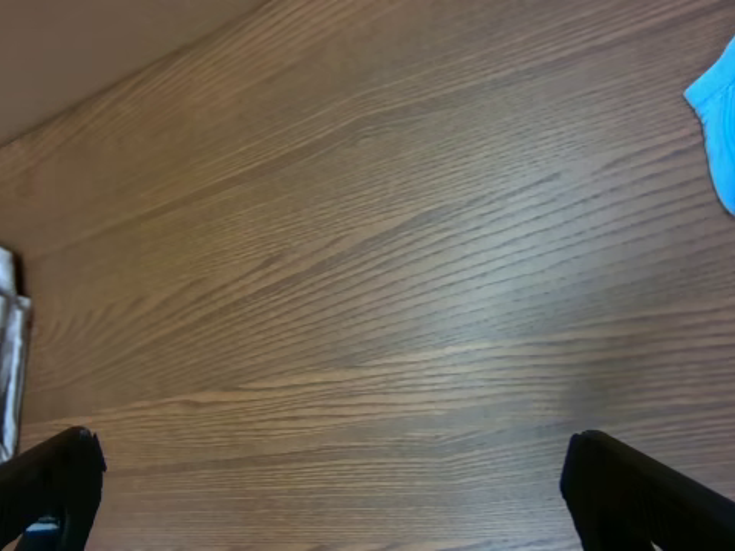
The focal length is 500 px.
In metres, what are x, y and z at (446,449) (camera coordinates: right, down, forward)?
(0.067, 0.150, 0.433)

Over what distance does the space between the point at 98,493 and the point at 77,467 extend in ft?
0.034

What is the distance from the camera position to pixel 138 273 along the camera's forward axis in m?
0.556

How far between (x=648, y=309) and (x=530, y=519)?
7.49 inches

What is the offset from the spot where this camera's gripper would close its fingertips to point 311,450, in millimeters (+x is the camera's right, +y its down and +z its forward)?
(-47, 135, 383)

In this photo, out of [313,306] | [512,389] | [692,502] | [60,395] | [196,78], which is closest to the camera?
[692,502]

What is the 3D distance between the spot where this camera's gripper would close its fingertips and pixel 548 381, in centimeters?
34.9

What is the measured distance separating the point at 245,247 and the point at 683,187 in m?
0.380

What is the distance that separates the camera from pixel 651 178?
38.2 cm

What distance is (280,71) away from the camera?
0.491 metres

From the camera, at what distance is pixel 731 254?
36.5 cm

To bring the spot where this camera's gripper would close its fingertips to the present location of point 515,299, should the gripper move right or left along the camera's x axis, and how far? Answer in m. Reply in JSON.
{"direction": "right", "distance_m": 0.127}

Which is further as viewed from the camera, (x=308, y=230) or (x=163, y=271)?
(x=163, y=271)

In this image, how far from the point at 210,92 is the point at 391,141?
0.216m

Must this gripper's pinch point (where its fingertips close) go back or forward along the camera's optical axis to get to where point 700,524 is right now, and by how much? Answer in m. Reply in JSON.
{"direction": "back", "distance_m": 0.030}

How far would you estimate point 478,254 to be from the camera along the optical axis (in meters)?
0.425

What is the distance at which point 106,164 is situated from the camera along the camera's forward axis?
0.574 m

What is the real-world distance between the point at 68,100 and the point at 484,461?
615mm

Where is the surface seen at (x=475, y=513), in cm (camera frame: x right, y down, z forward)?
(9.0, 20.1, 42.4)

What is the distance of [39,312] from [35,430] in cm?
15.5

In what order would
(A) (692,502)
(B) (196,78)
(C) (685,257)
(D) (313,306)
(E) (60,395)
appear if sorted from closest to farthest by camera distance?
(A) (692,502), (C) (685,257), (D) (313,306), (B) (196,78), (E) (60,395)

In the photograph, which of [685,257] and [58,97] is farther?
[58,97]

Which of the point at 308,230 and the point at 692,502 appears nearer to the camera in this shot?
the point at 692,502

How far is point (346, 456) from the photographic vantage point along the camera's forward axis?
465 millimetres

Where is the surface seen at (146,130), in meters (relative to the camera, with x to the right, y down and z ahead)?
(-0.255, -0.167, 0.553)

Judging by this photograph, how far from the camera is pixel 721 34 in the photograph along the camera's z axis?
1.205ft

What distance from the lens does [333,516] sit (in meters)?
0.470
